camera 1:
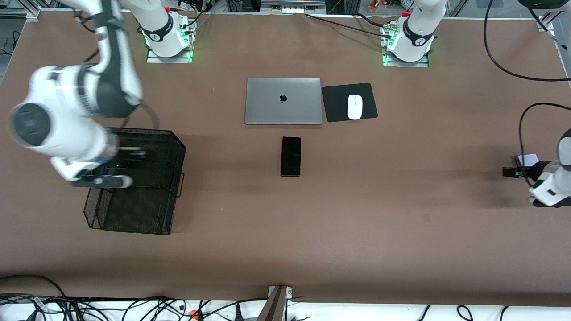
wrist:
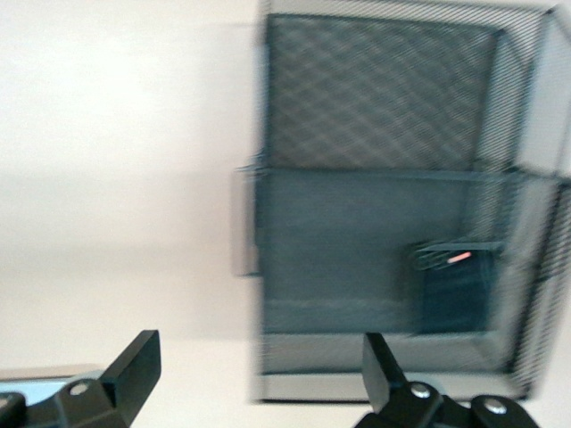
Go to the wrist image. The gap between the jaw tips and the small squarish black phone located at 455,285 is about 13.4 inches.
